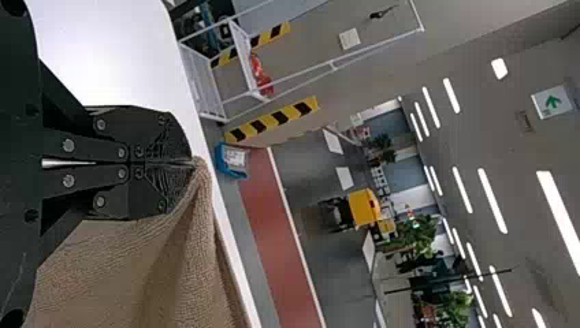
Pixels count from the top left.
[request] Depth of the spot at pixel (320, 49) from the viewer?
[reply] 2.14 m.
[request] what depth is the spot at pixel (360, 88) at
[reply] 2.07 m.
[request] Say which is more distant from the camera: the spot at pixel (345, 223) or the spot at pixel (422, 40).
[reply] The spot at pixel (345, 223).
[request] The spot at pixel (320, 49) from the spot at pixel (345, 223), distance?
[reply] 3.33 m.
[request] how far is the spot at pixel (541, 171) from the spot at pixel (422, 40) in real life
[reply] 2.62 m.
